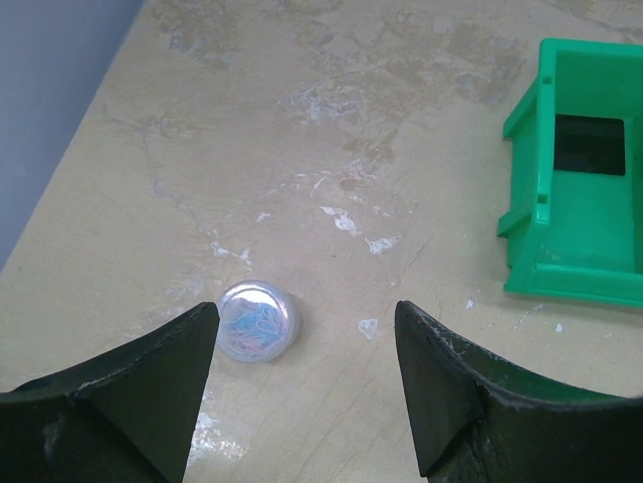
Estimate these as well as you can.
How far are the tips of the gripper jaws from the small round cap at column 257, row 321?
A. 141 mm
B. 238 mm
A. 141 mm
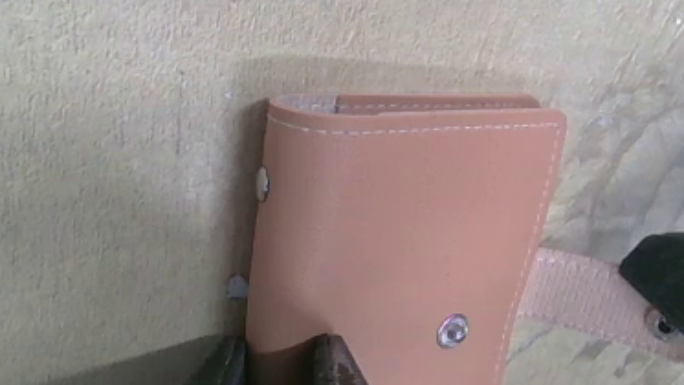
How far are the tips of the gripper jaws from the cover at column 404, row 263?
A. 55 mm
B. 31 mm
B. 31 mm
